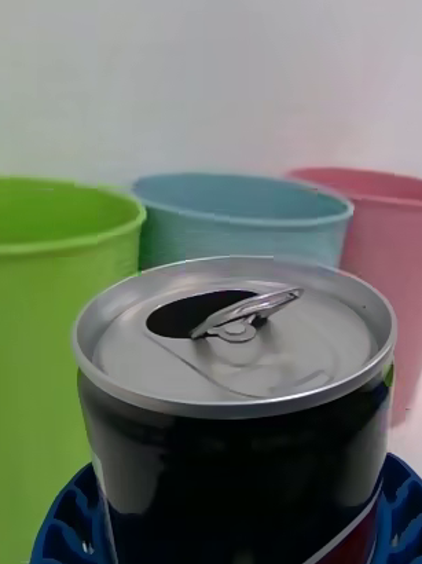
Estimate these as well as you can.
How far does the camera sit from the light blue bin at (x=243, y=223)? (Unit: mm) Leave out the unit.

326

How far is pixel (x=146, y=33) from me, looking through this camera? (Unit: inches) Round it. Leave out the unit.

16

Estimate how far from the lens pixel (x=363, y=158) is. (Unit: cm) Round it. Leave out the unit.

59

